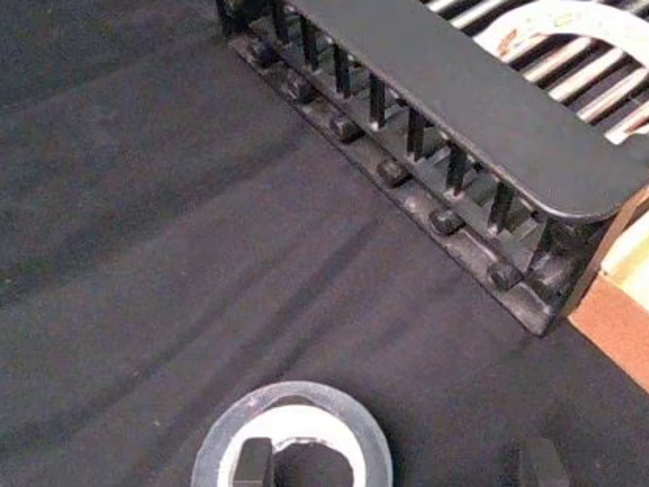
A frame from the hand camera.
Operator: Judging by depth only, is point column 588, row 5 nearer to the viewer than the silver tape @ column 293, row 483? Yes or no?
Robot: no
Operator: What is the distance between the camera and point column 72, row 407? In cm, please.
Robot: 22.6 cm
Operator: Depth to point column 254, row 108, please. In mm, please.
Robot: 300 mm
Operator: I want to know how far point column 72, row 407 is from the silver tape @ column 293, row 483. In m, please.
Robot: 0.085 m
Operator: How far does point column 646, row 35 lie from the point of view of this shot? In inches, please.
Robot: 10.7 in
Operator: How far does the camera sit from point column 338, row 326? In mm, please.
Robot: 233 mm
